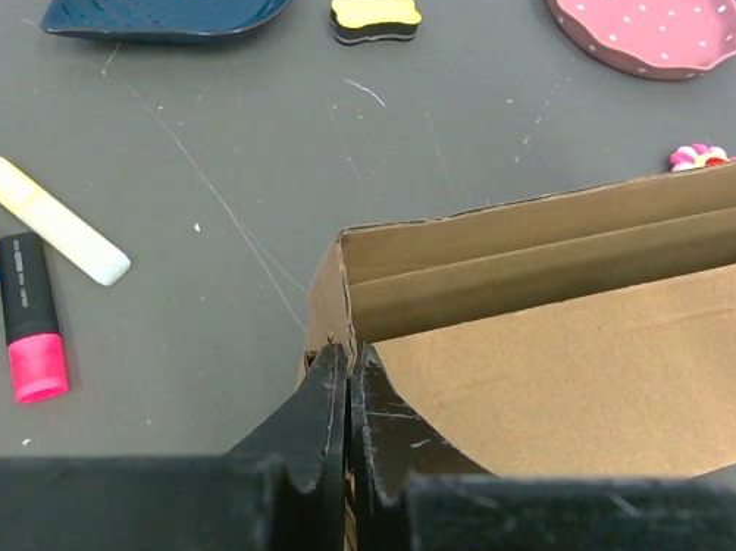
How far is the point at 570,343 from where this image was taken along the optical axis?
178 millimetres

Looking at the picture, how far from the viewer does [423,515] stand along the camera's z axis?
0.03 metres

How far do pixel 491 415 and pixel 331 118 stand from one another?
0.33m

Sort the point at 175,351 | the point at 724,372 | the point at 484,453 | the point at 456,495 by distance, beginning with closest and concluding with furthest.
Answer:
the point at 456,495 < the point at 484,453 < the point at 724,372 < the point at 175,351

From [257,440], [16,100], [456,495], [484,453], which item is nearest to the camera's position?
[456,495]

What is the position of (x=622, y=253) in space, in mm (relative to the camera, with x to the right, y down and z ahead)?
(87, -7, 200)

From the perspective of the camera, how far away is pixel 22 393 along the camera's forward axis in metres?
0.29

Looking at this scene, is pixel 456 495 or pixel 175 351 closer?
pixel 456 495

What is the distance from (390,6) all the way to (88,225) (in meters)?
0.30

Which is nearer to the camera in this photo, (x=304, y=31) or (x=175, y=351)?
(x=175, y=351)

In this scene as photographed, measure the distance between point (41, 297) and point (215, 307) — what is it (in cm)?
9.8

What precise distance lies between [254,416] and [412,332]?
16.8cm

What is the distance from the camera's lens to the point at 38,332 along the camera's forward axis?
31.0 centimetres

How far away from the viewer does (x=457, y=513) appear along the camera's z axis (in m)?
0.03

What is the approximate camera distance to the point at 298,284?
370mm

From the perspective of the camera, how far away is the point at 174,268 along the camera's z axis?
359mm

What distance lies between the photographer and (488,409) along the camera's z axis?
0.16 meters

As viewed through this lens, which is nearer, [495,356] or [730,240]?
[495,356]

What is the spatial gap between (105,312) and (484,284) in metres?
0.25

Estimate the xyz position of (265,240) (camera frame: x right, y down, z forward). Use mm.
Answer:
(-69, -23, 380)

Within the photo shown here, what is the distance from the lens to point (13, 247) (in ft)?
1.09

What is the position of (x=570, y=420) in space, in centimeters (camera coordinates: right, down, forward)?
(5.8, 4.2, 16.6)

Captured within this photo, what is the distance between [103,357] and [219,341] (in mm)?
67
